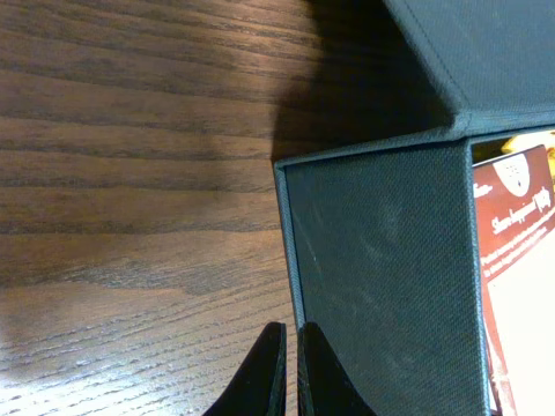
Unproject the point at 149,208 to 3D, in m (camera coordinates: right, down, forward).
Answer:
(-0.042, 0.000, 0.126)

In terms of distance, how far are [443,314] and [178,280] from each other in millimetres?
85

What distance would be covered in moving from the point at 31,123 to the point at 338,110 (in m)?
0.112

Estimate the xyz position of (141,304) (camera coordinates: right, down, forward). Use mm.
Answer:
(-45, 32, 126)

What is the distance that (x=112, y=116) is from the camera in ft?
0.393

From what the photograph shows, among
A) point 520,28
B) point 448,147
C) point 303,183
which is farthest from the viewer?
point 303,183

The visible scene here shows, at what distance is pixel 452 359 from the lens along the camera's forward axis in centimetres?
9.2

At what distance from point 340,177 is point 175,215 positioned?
5.8 centimetres

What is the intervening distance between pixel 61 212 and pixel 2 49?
0.156 feet

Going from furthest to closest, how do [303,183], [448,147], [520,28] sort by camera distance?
[303,183] > [520,28] > [448,147]

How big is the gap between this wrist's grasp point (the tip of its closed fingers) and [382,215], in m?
0.043

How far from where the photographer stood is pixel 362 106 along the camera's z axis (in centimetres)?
16.9

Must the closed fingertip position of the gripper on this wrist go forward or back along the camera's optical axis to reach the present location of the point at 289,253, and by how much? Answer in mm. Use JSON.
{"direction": "forward", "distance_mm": 55}

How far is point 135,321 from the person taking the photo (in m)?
0.125

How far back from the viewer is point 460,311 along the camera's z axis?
87 millimetres

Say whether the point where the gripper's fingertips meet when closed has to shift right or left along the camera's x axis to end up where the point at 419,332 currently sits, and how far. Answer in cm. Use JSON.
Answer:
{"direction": "right", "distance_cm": 3.6}

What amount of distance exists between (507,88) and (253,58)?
0.293 ft

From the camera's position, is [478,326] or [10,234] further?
[10,234]

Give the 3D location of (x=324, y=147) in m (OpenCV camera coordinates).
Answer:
(0.020, -0.026, 0.160)

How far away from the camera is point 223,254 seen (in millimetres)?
139

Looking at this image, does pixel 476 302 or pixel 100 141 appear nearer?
pixel 476 302

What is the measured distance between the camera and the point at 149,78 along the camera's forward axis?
125 millimetres

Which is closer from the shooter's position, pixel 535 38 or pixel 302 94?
pixel 535 38

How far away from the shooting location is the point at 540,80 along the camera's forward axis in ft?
0.310

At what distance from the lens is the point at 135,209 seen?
12.4 cm

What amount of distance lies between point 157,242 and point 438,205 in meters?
0.089

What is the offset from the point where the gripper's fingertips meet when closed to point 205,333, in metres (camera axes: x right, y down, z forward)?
(-0.028, 0.012, 0.041)
